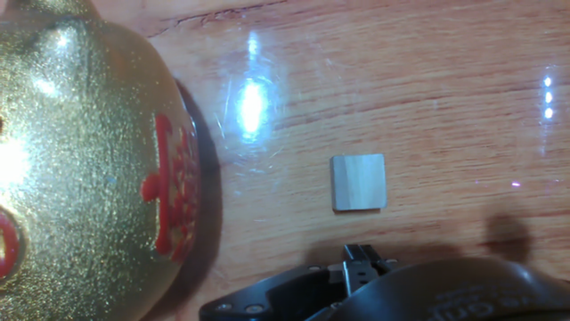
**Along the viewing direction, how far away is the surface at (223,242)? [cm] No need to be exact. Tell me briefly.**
The camera is 25 centimetres from the surface at (223,242).

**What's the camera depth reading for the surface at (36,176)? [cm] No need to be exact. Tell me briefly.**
It's roughly 13 centimetres from the lens.

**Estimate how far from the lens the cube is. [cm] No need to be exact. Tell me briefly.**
Around 22 centimetres.

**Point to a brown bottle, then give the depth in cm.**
There isn't a brown bottle in this view.

